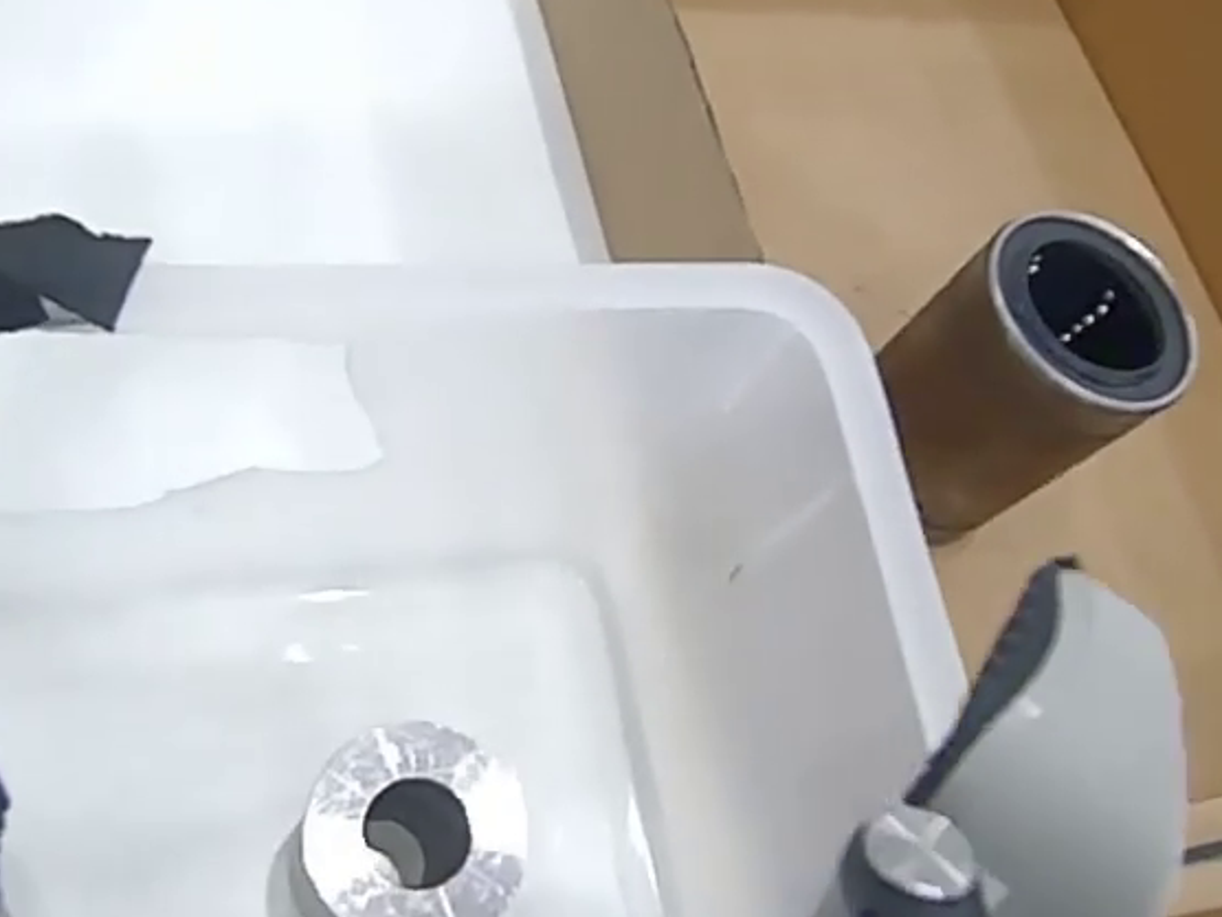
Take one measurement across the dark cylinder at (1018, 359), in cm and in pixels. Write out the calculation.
True span ≈ 4.9 cm
Endpoints: (961, 268), (1082, 462)
Span in pixels = √((1082 - 961)² + (462 - 268)²) = 229 px
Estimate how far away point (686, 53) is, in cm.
22.9
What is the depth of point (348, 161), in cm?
28.8
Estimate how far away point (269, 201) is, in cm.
27.9
